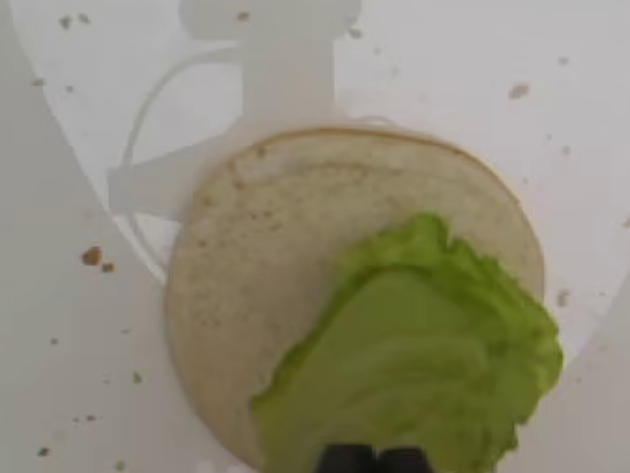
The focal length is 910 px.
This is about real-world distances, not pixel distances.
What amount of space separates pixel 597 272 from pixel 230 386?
9.4 centimetres

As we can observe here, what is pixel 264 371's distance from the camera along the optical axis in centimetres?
21.3

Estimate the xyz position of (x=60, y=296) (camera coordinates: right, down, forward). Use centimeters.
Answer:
(-6.0, 1.4, 22.2)

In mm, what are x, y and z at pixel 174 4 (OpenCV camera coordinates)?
(-31, -51, 208)

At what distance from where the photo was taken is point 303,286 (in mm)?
210

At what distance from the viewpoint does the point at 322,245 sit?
0.209m

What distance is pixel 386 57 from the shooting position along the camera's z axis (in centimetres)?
21.1

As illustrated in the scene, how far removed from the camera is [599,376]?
23.0cm

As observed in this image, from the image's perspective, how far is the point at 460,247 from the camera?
20.6cm

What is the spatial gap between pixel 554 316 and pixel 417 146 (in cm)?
5.8

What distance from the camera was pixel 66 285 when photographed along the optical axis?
0.726ft

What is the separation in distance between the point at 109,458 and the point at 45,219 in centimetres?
6.2

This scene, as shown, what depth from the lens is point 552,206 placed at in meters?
0.220

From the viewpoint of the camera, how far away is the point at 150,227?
0.717 ft

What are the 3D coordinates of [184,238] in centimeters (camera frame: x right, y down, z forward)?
(-3.0, 0.0, 21.0)

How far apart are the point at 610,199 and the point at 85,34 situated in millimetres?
129

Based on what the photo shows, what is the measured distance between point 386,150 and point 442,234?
0.023 m

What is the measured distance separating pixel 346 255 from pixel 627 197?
2.82 inches
